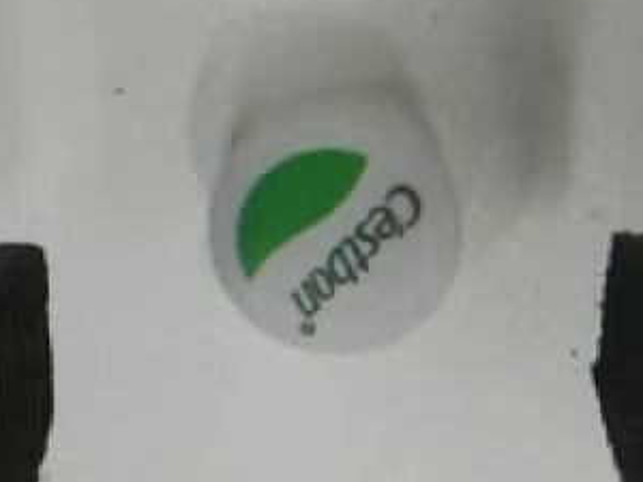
Prompt: What distance separates the freestanding cap at (333, 234) from the camera?
Response: 123 millimeters

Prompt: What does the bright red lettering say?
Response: The lettering is dark rather than bright red, and it reads "C'estbon".

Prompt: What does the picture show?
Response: A round bottle cap with a logo and lettering sits on a pale surface, with dark gripper fingers at the left and right edges.

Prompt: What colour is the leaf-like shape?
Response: The leaf-like shape is green.

